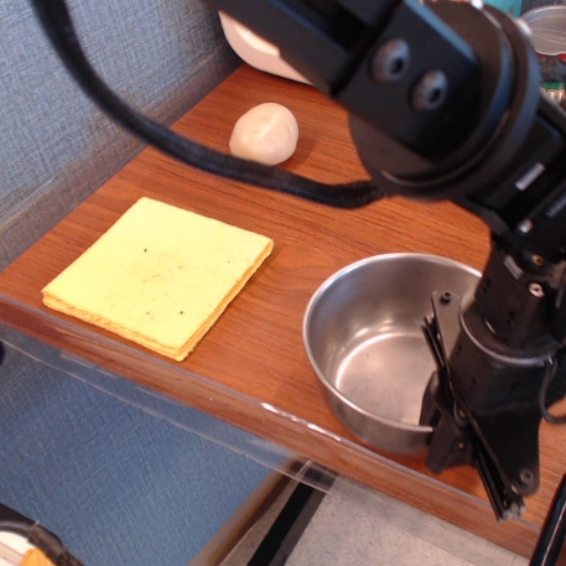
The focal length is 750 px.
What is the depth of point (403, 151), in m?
0.16
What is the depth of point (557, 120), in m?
0.19
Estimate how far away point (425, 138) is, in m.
0.16
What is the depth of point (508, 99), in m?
0.16
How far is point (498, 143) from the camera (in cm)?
16.4
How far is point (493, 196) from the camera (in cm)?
19.7
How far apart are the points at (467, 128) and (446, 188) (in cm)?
1.5
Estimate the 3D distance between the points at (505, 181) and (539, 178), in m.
0.01
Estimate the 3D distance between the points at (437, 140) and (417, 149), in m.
0.005
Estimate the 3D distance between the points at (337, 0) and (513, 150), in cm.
5.2
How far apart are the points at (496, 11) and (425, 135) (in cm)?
3.6
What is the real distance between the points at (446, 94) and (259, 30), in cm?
4.5
